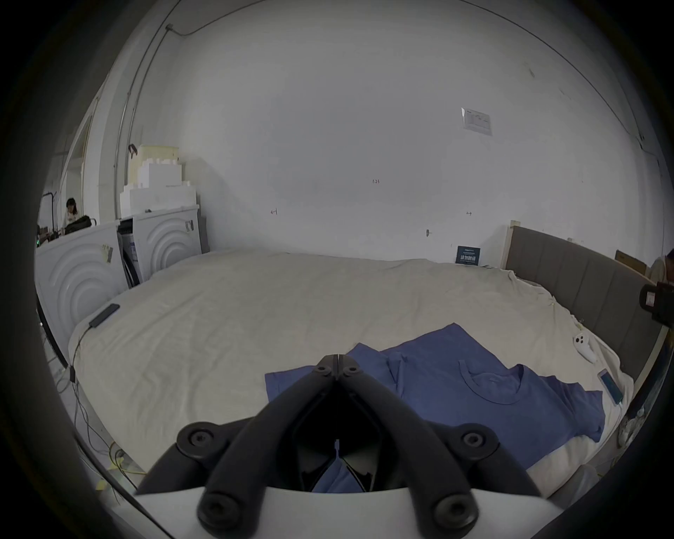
[request] Figure out whether the spot at (186, 334) or the spot at (341, 117) is nearer the camera.
[a] the spot at (341, 117) [b] the spot at (186, 334)
[reply] [b]
[request] Please tell me the depth of the spot at (185, 291) as seen from the camera.
[a] 2720 mm [b] 1319 mm [c] 5613 mm [d] 639 mm
[reply] [d]
[request] distance the spot at (366, 240) and the spot at (349, 221)
[a] 611 mm [b] 80 mm [c] 310 mm [d] 158 mm
[reply] [d]
[request] Which one is farther, camera-wise: the spot at (266, 273) or the spot at (366, 240)?
[a] the spot at (366, 240) [b] the spot at (266, 273)
[reply] [a]
